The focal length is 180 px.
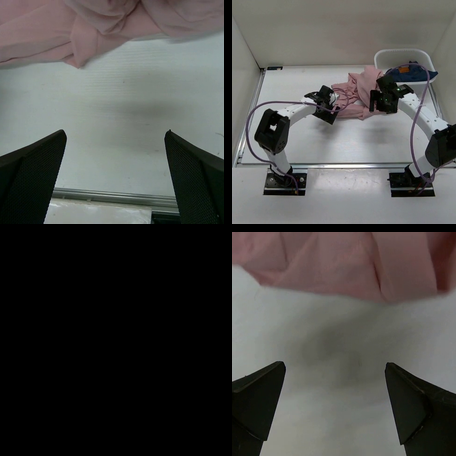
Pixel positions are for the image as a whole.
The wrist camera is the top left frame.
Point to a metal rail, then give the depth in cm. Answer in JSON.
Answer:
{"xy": [112, 196], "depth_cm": 37.0}

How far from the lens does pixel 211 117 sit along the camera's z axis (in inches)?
10.40

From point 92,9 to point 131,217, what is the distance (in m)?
0.387

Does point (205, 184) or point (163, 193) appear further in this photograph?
point (163, 193)

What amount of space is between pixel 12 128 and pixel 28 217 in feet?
0.916

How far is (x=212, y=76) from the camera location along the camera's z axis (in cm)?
24.1

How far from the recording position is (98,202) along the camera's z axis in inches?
15.04

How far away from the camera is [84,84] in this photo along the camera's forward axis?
0.913ft

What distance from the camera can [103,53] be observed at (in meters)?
0.254

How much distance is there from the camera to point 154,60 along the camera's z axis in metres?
0.246

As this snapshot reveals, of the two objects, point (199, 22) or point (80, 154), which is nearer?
point (199, 22)

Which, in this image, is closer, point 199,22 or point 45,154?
point 45,154

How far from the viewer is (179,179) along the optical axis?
0.109 meters

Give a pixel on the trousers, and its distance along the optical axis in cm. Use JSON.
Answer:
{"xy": [103, 28], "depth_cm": 23.7}

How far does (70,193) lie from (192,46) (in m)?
0.354

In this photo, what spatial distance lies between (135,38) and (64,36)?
98mm

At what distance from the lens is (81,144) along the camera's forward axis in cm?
32.6

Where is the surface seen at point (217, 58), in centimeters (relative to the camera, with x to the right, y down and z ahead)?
(13.8, -7.1, 23.0)

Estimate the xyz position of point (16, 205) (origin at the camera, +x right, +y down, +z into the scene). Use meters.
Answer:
(-0.043, 0.043, 0.084)
